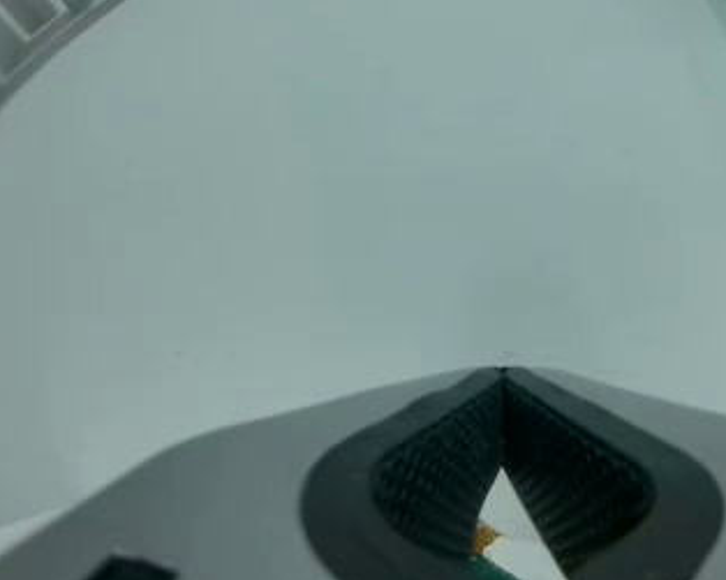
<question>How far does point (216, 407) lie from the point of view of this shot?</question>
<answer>58.8 centimetres</answer>
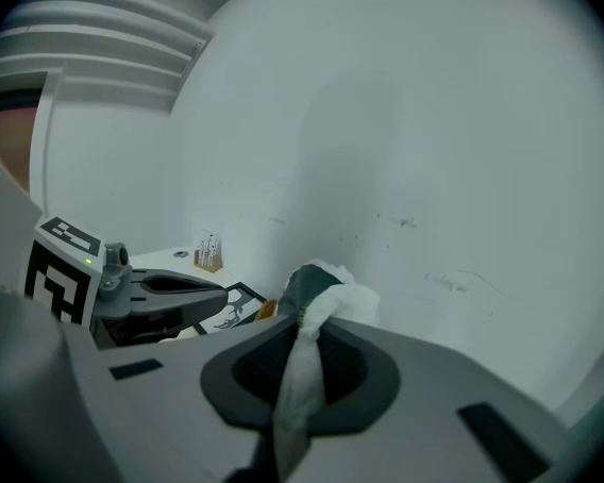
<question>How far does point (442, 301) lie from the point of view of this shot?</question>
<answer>22.0 centimetres</answer>
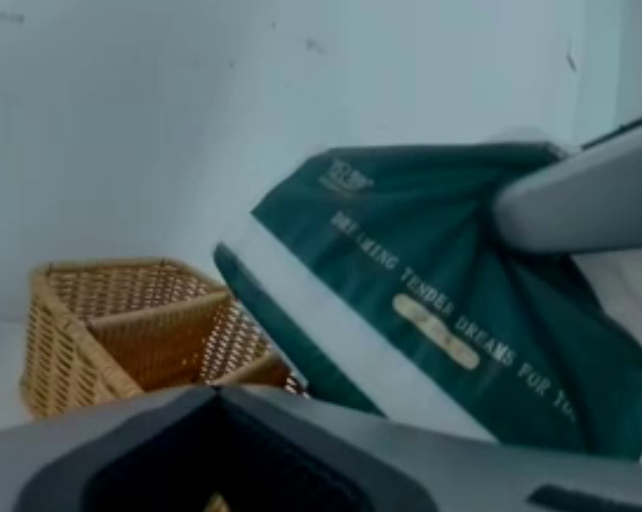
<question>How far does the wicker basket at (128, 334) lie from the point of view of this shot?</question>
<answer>17.3 centimetres</answer>
